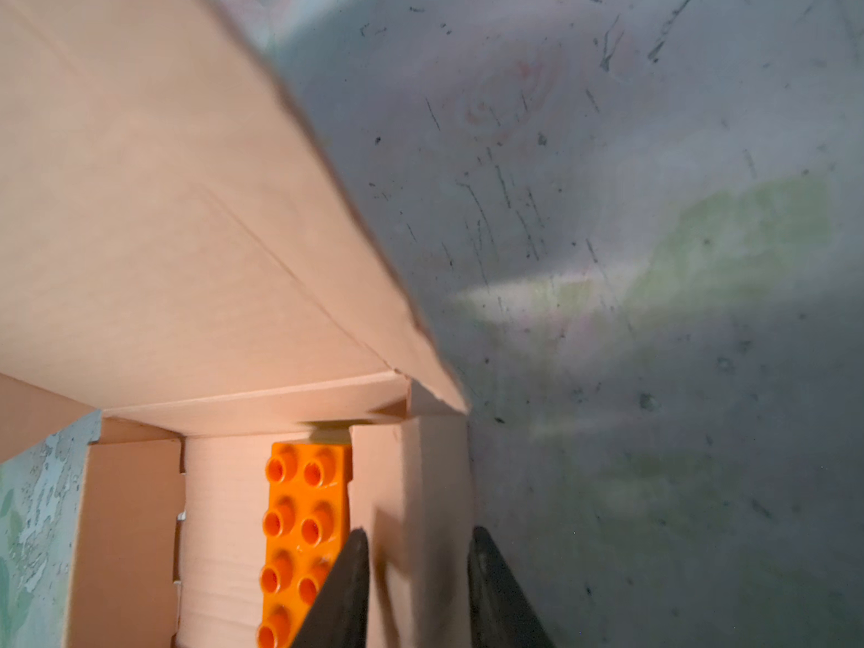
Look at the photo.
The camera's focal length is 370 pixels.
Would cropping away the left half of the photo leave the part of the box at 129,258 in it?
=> no
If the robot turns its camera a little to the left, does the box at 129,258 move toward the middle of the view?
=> yes
